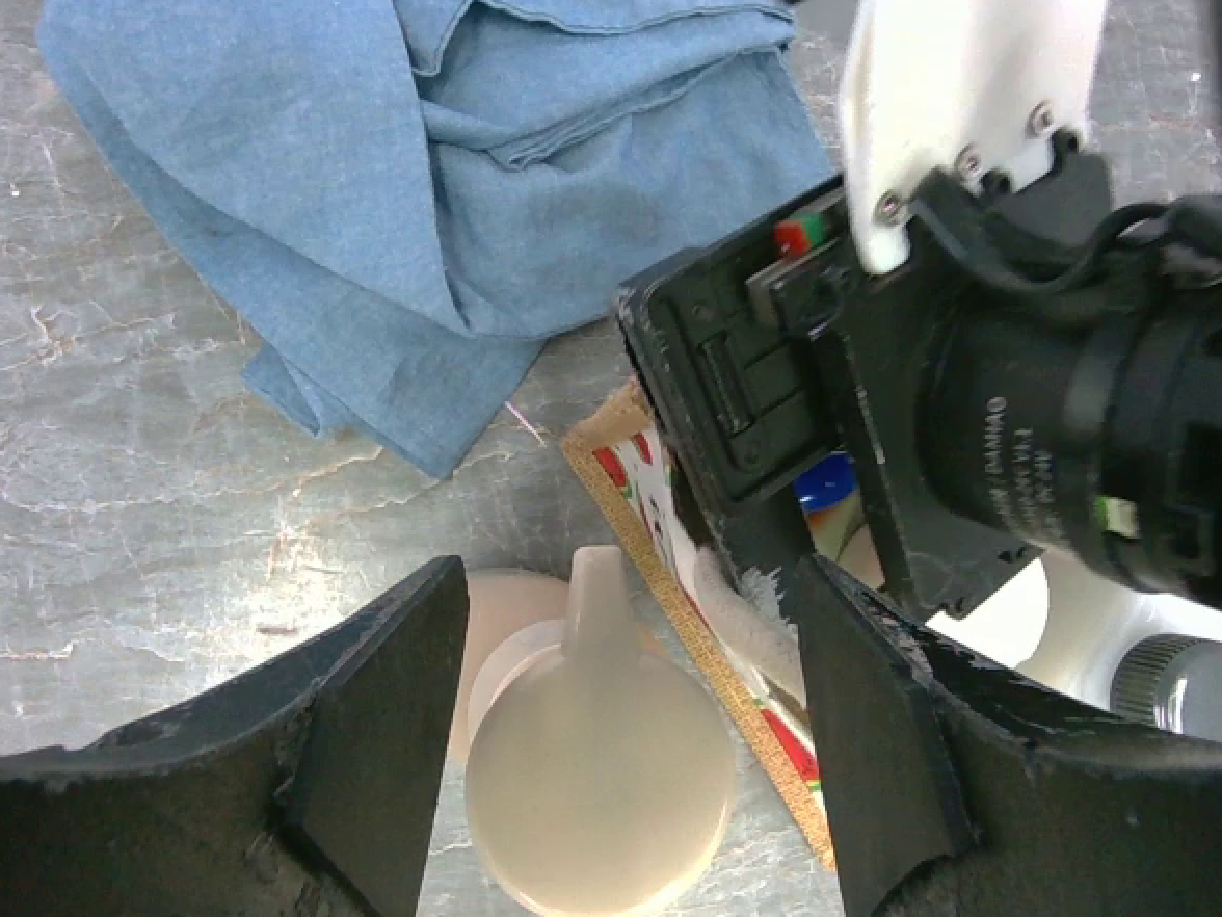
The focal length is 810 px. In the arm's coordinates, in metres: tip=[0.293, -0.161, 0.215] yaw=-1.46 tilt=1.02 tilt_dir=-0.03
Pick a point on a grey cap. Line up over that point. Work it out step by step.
Grey cap: pixel (1183, 685)
Going straight down, the gripper lands at: (627, 575)
Offset right in the picture ≈ 0.143 m
Offset up in the picture ≈ -0.028 m
Picture right, in the arm's axes = (cos(yaw), sin(yaw)) = (cos(-1.46), sin(-1.46)) = (0.111, -0.994)
Picture up, in the arm's axes = (-sin(yaw), cos(yaw)) = (0.994, 0.111)
Move = offset right × picture right + offset up × picture up = 0.143 × (0.111, -0.994) + (-0.028) × (0.994, 0.111) = (-0.012, -0.145) m
Target = tip + move = (0.293, -0.161) + (-0.012, -0.145) = (0.281, -0.306) m
Distance to move = √((-0.012)² + (-0.145)²) = 0.145 m
Lined up before moving (within 0.02 m)? 0.145 ≥ 0.02, so no
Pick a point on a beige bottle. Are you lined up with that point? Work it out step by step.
Beige bottle: pixel (601, 751)
Going straight down, the gripper lands at: (627, 575)
Offset right in the picture ≈ -0.005 m
Offset up in the picture ≈ -0.031 m
Picture right, in the arm's axes = (cos(yaw), sin(yaw)) = (cos(-1.46), sin(-1.46)) = (0.111, -0.994)
Picture up, in the arm's axes = (-sin(yaw), cos(yaw)) = (0.994, 0.111)
Move = offset right × picture right + offset up × picture up = -0.005 × (0.111, -0.994) + (-0.031) × (0.994, 0.111) = (-0.031, 0.002) m
Target = tip + move = (0.293, -0.161) + (-0.031, 0.002) = (0.262, -0.159) m
Distance to move = √((-0.031)² + 0.002²) = 0.031 m
Lined up (within 0.02 m)? 0.031 ≥ 0.02, so no
